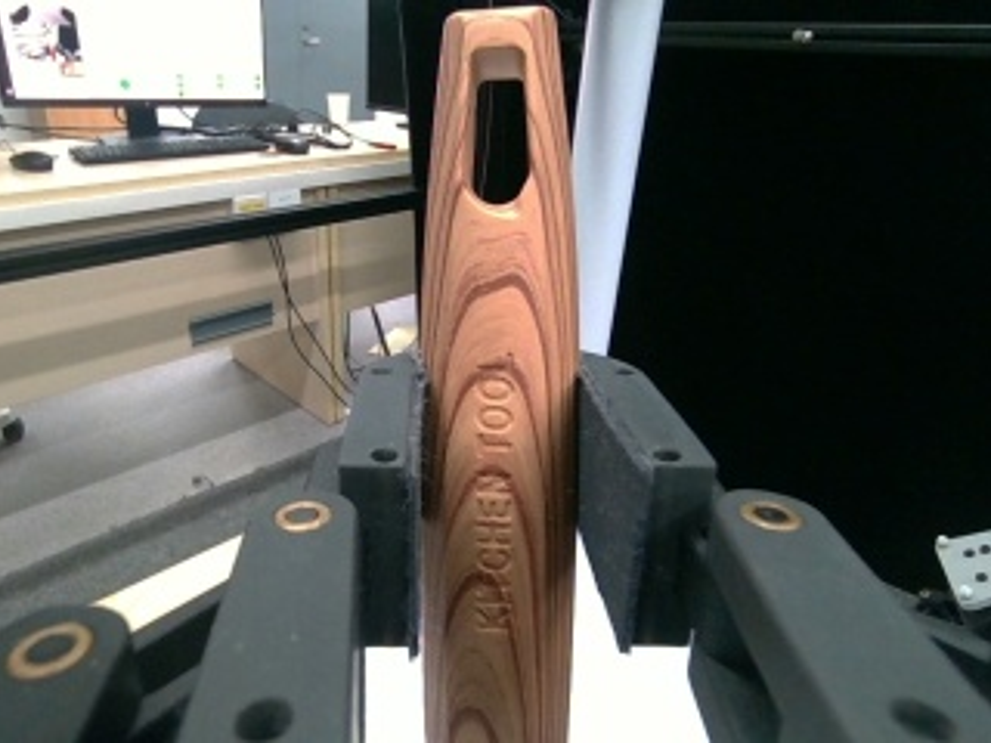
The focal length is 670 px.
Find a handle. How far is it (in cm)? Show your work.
Location: (500, 280)
Opposite edges: (425, 374), (577, 374)
Span in pixels = 577 - 425 = 152 px
Actual span ≈ 2.2 cm
Depth = focal length × actual span / span in pixels = 670 × 2.2 / 152 = 9.7 cm
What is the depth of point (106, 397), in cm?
216.9
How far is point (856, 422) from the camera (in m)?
1.130
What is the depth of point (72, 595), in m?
1.426
